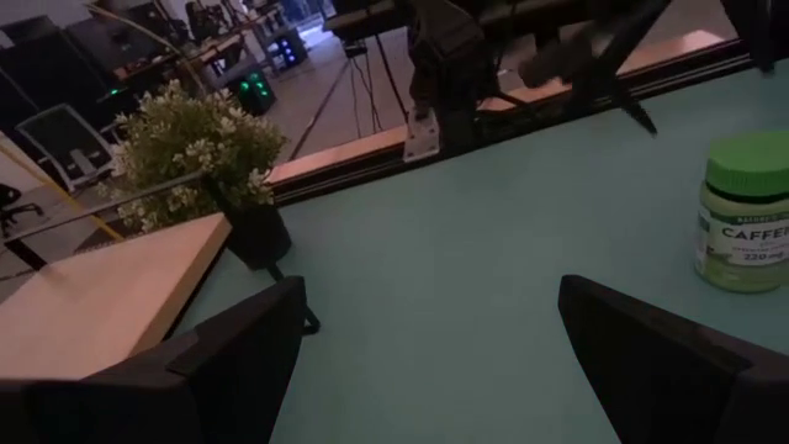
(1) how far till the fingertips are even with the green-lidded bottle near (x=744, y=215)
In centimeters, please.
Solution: 11.6 cm.
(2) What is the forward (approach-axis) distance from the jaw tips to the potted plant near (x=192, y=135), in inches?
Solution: 11.4 in.
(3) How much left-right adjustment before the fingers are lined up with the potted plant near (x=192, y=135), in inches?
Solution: Left 8.2 in.
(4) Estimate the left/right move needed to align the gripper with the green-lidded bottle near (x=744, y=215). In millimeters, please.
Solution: Right 185 mm.
